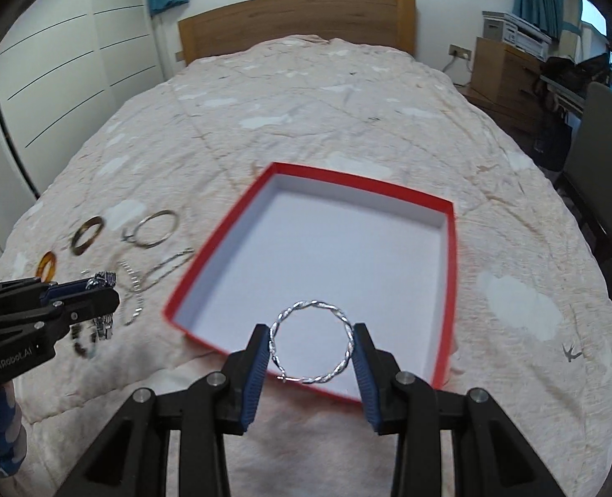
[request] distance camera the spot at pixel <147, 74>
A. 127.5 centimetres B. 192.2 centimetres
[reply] A. 127.5 centimetres
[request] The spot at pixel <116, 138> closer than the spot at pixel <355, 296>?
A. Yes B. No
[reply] B. No
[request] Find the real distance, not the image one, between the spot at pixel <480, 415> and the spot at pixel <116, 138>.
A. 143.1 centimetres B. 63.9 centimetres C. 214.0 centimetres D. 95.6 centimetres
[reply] D. 95.6 centimetres
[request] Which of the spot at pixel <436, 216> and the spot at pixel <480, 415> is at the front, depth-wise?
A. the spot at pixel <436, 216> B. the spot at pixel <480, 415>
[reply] B. the spot at pixel <480, 415>
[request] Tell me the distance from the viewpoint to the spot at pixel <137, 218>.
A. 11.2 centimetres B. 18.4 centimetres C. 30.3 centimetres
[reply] C. 30.3 centimetres
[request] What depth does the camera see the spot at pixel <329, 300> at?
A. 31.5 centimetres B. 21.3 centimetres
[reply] B. 21.3 centimetres
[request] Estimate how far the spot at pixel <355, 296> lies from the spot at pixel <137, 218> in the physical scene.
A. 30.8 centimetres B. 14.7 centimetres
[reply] A. 30.8 centimetres
